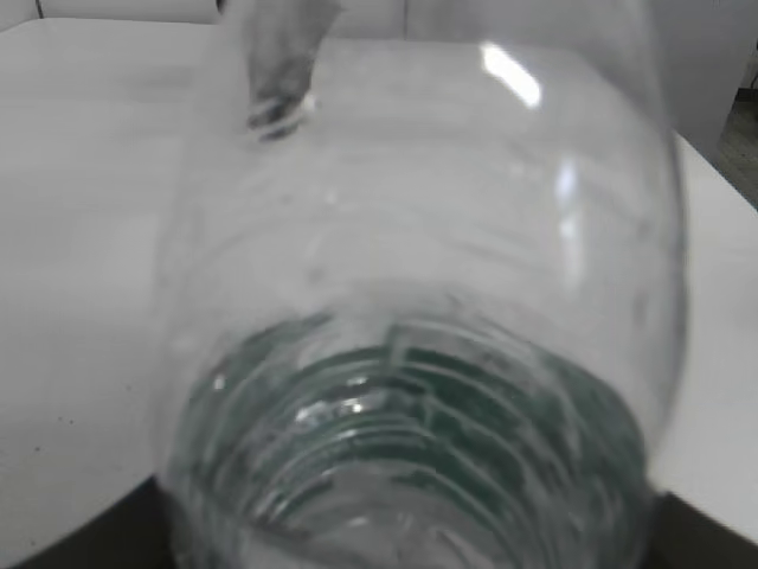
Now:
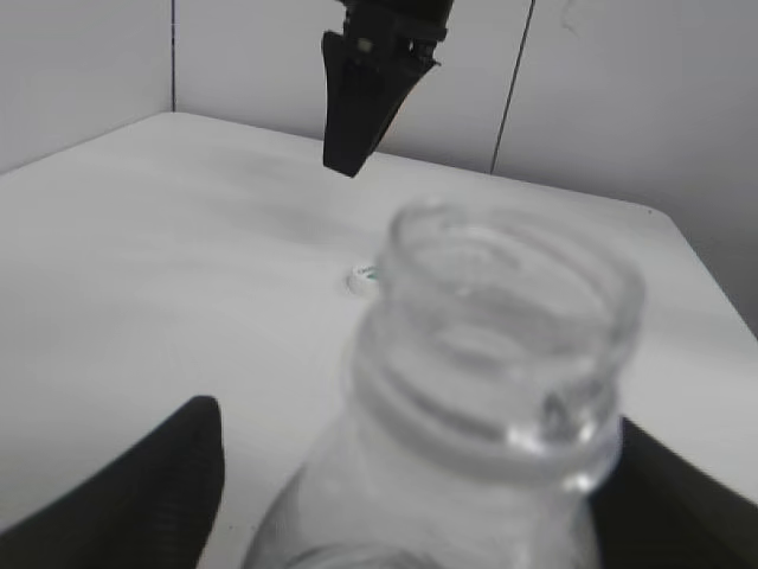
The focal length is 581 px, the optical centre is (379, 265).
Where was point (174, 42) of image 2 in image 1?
out of view
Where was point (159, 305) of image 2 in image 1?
[37, 204]
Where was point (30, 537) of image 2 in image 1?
on the gripper
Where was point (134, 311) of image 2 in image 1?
[8, 213]
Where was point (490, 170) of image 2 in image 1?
[404, 28]
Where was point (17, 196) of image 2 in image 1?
out of view
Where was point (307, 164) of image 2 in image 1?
[199, 47]
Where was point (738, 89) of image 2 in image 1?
out of view
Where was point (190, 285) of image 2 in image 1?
[72, 179]
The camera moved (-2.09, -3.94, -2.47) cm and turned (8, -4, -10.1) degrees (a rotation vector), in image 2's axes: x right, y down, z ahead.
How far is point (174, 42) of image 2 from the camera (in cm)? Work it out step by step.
In image 1: out of view, so can't triangulate
Depth by eye ≈ 63.8 cm
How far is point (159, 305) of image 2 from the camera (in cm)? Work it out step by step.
In image 1: (37, 204)
Lens distortion: small
With the camera's turn undone = (37, 204) rotated by (-8, 4, 10.1) degrees = (101, 233)
Disparity in y = 233 - 305 = -72 px
Pixels from centre = 233 - 265 = -32 px
Depth = (focal length × move down - pixels from centre × move ahead) / disparity = (581 × (-3.94) - (-32) × (-2.47)) / (-72) = (-2289.14 - 79.04) / (-72) = -2368.18 / (-72) = 32.9 cm
